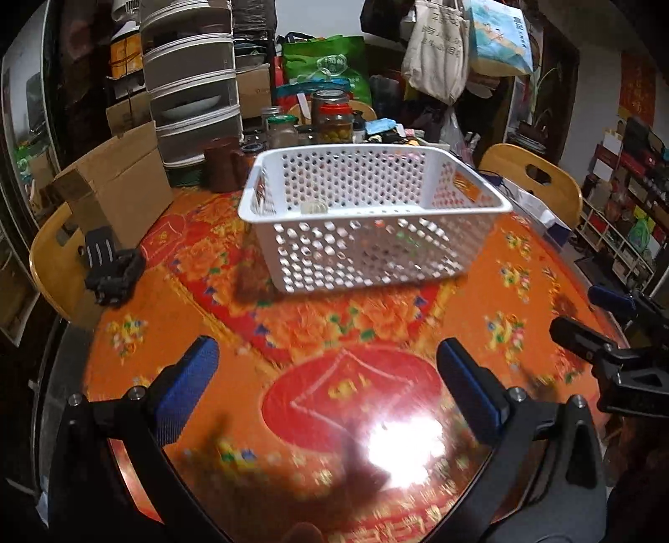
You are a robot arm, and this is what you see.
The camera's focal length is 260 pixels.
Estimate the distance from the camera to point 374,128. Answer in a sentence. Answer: The depth is 661mm.
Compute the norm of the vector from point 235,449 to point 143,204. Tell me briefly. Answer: Somewhere around 457mm.
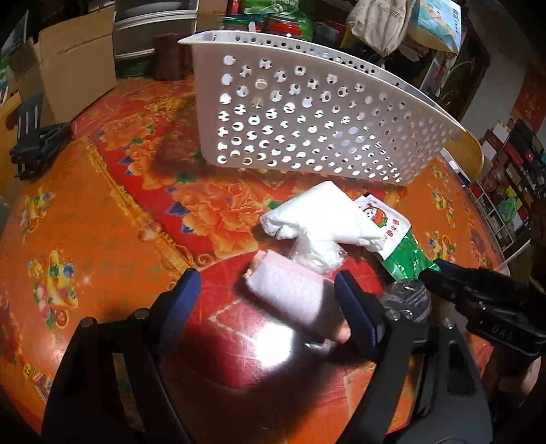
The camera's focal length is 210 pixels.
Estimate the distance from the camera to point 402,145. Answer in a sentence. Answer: The depth is 170mm.
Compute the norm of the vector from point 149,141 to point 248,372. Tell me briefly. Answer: Somewhere around 255mm.
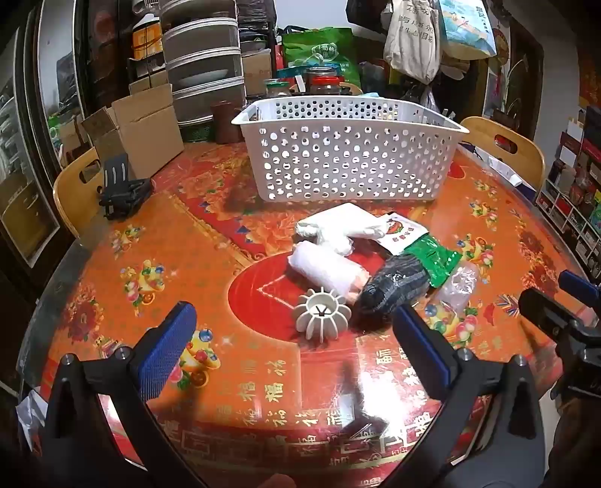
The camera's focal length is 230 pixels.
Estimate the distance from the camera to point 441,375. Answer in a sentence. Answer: The depth is 56mm.
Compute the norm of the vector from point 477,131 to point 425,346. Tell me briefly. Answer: Somewhere around 913mm.
